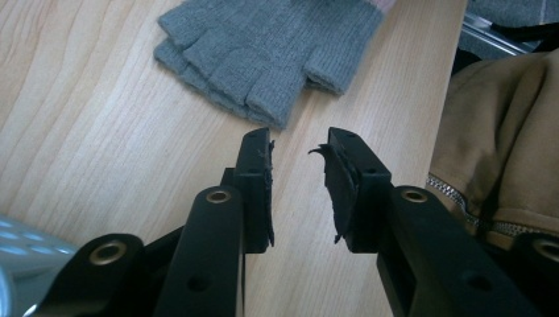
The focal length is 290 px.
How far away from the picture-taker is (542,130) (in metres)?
0.175

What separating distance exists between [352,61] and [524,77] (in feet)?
0.447

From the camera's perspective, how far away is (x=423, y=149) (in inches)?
7.41

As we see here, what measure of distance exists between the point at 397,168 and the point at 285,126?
7.7 cm

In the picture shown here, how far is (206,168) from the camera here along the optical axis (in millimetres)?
165

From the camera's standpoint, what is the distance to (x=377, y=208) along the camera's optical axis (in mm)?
82

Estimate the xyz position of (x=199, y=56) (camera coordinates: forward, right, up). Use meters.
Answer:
(0.173, -0.048, 0.062)

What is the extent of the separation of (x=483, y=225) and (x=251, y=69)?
0.591 feet

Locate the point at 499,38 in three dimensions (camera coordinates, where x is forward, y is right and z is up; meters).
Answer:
(1.080, 0.835, 0.455)

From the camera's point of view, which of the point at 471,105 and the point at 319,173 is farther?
the point at 471,105

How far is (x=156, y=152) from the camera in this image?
163mm

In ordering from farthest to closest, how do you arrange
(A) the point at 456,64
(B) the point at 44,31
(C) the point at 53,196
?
(A) the point at 456,64, (B) the point at 44,31, (C) the point at 53,196

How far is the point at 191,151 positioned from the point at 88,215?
0.205ft

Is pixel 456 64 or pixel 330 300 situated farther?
pixel 456 64

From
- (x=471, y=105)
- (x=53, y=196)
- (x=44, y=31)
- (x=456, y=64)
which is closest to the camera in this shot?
(x=53, y=196)

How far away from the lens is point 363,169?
0.269 ft

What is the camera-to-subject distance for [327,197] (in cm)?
17.1

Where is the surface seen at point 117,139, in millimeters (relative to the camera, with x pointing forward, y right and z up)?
(162, -92, 11)

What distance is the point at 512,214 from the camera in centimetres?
17.2

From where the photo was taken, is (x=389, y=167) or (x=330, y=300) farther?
(x=389, y=167)

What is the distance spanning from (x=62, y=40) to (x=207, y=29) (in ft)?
0.287

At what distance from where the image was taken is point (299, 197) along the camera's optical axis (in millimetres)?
168

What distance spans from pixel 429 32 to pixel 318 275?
0.632 feet
